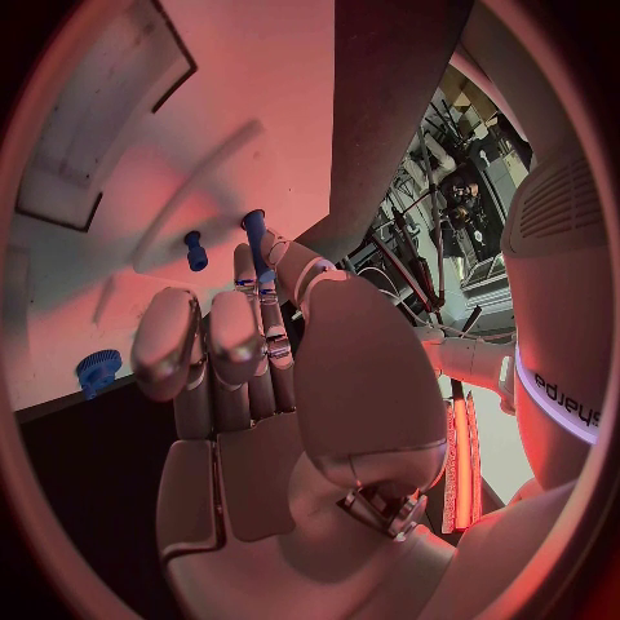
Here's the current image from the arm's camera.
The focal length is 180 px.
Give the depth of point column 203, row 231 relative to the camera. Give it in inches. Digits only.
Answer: 4.2
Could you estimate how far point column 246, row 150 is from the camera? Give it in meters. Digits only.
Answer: 0.079
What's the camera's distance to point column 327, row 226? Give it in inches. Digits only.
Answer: 10.8
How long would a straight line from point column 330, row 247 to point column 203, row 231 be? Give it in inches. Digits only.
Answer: 12.6
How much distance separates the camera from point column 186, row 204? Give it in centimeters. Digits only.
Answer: 8.0
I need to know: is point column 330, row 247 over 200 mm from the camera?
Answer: Yes.
